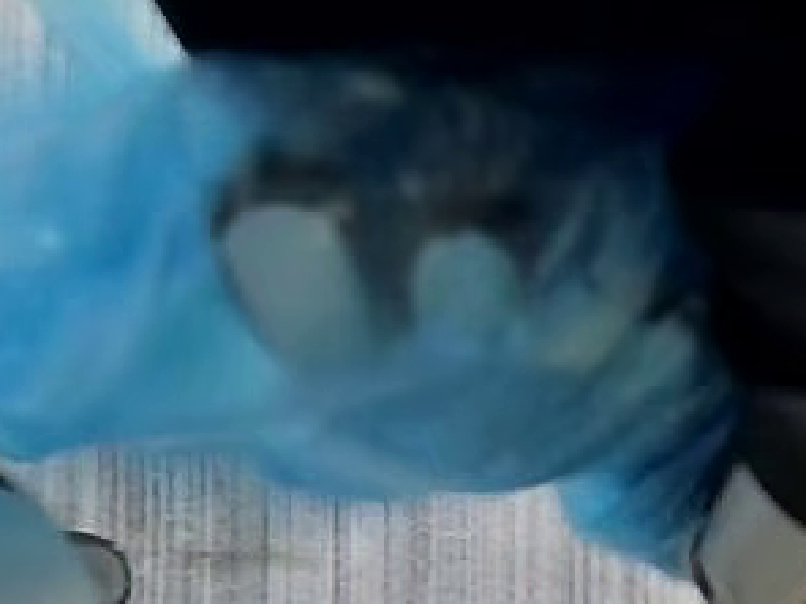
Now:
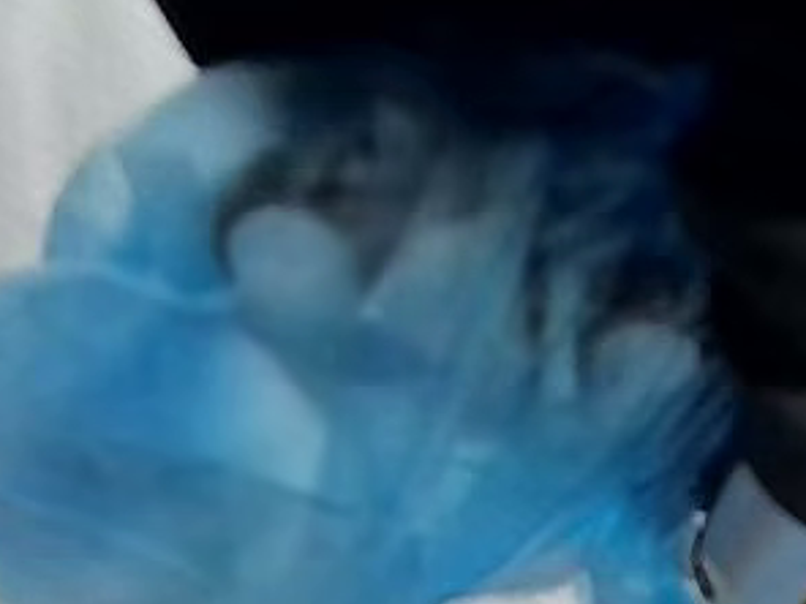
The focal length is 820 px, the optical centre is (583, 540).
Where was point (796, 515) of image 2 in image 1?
on the gripper
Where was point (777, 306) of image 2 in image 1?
on the gripper
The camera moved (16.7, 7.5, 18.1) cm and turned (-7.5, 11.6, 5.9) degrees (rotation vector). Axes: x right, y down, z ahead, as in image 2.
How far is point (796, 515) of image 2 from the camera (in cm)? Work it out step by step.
In image 1: it moves with the camera, so can't triangulate
Depth by eye ≈ 7.8 cm
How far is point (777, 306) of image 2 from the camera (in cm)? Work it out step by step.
In image 1: it moves with the camera, so can't triangulate
Depth by eye ≈ 6.1 cm
